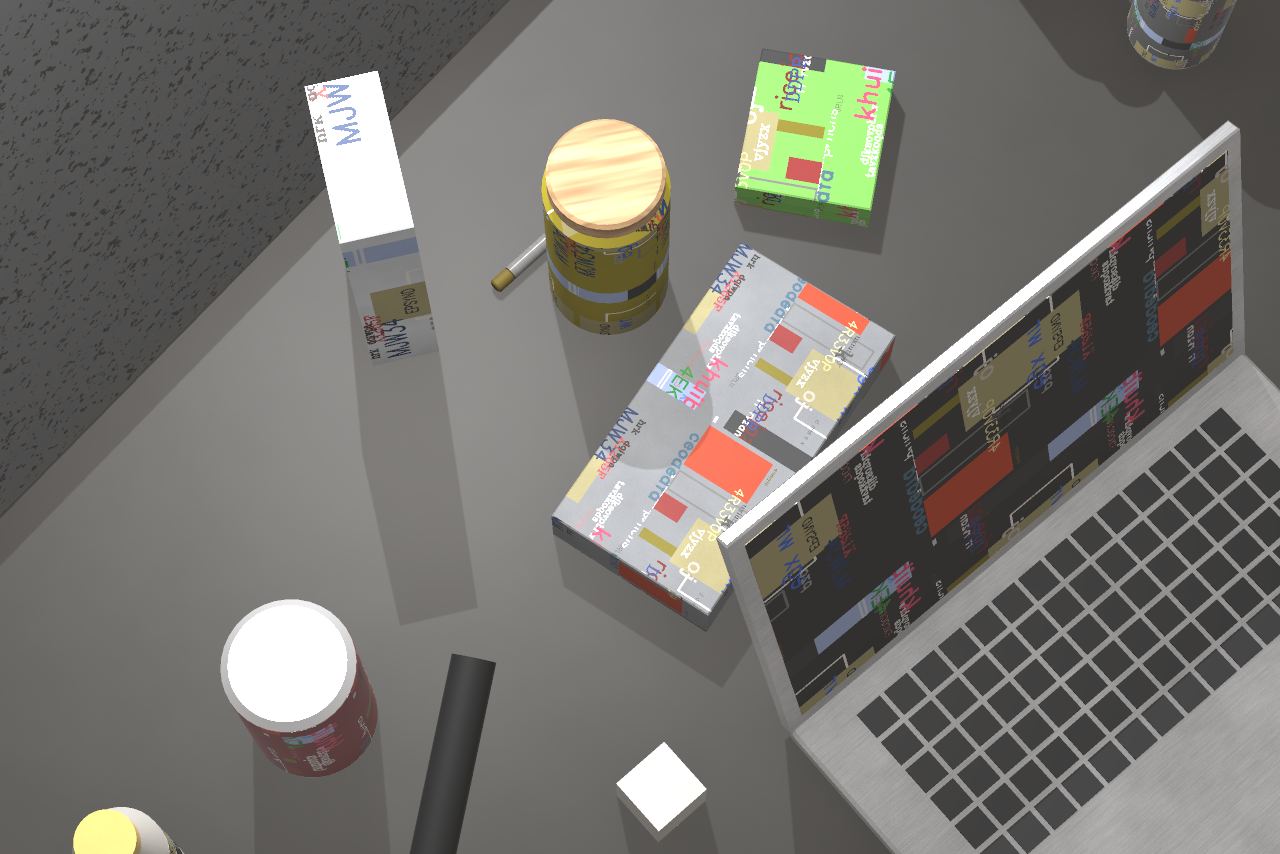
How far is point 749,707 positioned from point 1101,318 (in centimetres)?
27.8

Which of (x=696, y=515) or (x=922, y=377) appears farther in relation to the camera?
(x=696, y=515)

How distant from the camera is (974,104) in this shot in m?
1.56

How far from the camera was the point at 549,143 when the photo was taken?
1.55 meters

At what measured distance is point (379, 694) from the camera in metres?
1.45

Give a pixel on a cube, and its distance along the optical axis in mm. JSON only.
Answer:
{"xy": [661, 791], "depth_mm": 1402}

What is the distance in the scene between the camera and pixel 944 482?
136.4 cm

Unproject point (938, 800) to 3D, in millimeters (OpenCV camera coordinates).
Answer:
(154, 193, 1420)

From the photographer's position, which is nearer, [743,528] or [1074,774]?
[743,528]

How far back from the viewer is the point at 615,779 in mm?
1437

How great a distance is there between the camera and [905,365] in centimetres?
150.9

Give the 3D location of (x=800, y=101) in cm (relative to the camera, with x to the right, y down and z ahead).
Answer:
(8.9, -18.1, 153.0)

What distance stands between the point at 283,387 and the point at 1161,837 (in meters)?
0.53

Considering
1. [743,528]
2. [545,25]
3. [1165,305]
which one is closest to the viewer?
[743,528]

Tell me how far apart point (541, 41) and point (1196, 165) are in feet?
1.37

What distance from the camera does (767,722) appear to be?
1446 mm

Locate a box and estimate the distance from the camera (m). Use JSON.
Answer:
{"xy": [720, 430], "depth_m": 1.458}

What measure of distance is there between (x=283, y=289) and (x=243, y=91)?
0.52 meters

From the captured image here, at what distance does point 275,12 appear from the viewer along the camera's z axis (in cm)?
195.7
